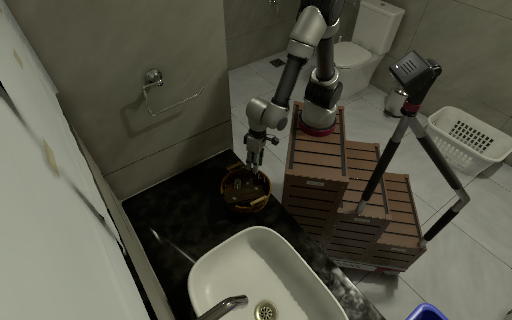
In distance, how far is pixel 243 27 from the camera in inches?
118.84

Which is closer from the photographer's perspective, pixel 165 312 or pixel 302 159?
pixel 165 312

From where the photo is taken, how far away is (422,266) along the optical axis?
71.06 inches

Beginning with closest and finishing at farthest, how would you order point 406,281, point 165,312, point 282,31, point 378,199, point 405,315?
point 165,312 → point 378,199 → point 405,315 → point 406,281 → point 282,31

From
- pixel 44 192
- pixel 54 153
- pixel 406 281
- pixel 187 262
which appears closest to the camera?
pixel 44 192

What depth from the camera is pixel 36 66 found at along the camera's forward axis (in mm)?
680

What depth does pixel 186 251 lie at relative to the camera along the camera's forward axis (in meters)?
1.02

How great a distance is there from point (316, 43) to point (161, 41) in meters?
0.46

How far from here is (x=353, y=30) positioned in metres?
3.01

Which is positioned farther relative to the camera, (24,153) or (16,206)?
(24,153)

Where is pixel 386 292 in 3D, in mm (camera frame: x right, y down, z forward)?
(771, 782, 1700)

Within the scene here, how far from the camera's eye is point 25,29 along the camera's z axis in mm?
652

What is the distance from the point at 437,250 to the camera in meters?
1.88

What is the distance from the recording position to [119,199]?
1148 mm

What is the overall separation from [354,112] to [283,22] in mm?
1377

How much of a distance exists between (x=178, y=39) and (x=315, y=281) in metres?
0.84

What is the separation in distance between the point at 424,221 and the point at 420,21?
167.1cm

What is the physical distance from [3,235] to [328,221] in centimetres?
137.7

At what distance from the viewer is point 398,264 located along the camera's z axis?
1.62 m

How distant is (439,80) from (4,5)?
2892mm

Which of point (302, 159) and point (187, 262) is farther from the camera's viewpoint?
point (302, 159)

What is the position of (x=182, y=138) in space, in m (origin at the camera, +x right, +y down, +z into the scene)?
(-0.293, -0.086, 1.146)

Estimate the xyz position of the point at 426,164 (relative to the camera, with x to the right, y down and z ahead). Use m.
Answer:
(1.402, 0.037, 2.367)
